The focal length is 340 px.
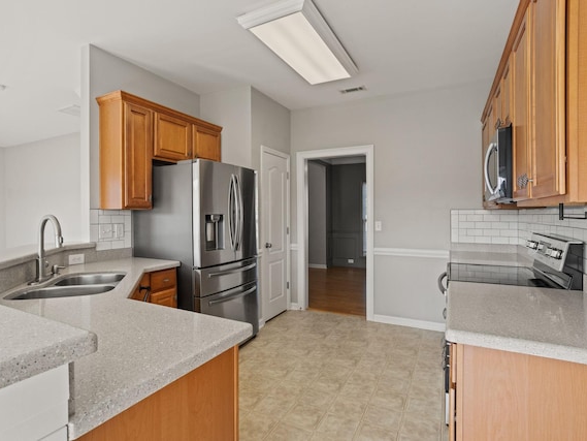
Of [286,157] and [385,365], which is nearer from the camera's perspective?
[385,365]

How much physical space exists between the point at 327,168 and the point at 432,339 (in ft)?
16.3

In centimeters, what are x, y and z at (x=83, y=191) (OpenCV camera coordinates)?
(-172, -24, 273)

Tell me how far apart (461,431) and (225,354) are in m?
0.87

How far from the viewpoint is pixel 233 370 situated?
1.02 meters

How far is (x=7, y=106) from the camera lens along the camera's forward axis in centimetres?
440

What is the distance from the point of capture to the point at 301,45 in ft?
8.57

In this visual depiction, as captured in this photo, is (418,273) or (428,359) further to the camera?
(418,273)

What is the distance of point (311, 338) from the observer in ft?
11.1

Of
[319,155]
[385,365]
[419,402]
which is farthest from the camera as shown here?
[319,155]

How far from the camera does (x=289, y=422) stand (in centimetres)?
203

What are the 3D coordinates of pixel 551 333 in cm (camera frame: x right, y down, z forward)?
(85, 37, 113)

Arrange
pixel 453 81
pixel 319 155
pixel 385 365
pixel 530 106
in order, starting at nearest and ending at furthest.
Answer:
pixel 530 106 < pixel 385 365 < pixel 453 81 < pixel 319 155

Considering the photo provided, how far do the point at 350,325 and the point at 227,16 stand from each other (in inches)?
124

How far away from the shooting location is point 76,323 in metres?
1.11

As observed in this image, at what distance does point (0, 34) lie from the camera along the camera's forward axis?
2.55m

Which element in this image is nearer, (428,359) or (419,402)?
(419,402)

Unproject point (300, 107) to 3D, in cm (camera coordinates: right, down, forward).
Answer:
(9, -143, 432)

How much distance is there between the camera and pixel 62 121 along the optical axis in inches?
200

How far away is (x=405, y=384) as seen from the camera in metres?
2.47

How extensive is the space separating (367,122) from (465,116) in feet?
3.35

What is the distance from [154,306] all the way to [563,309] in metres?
1.64

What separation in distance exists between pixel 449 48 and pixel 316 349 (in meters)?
2.84
